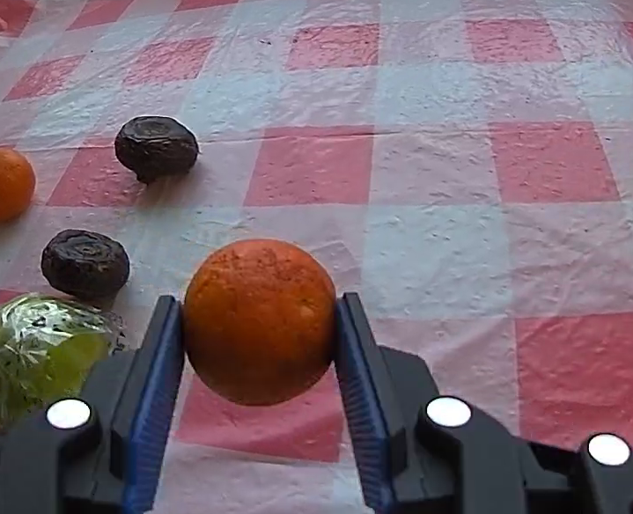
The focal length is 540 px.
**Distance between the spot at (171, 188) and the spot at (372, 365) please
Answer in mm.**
188

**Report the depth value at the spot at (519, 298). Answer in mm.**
191

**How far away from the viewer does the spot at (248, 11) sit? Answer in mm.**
374

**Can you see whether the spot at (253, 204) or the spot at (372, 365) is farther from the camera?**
spot at (253, 204)

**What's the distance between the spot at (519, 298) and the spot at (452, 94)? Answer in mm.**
130

